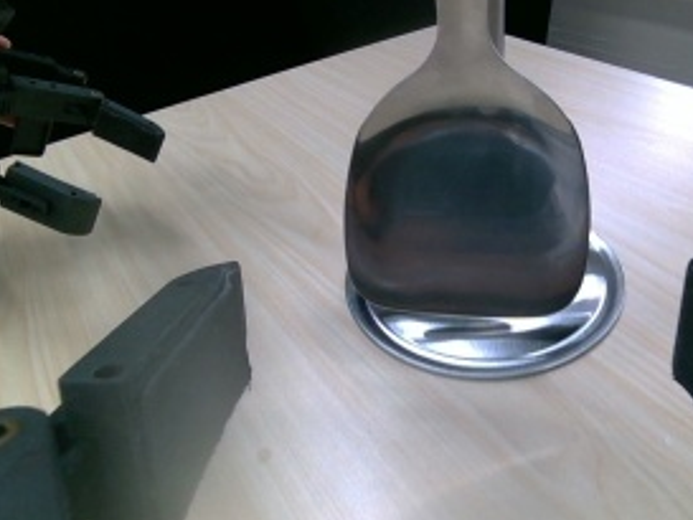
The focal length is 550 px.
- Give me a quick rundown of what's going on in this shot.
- A shiny metal spatula is upright in front of a round metal dish on a light wood-grain table. Dark gripper fingers show at the left and right edges, with more dark gripper-like parts at the upper left. The background past the table is mostly black.
- Give me the range from the camera to the spot at (402, 295).
- 20 cm
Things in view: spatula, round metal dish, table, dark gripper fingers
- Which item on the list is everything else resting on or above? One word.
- Table
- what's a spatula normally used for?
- Flipping and stirring food
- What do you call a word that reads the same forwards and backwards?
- A palindrome
- Tell me the distance between the spatula at pixel (465, 206) and the spot at (671, 8).
- 160 cm
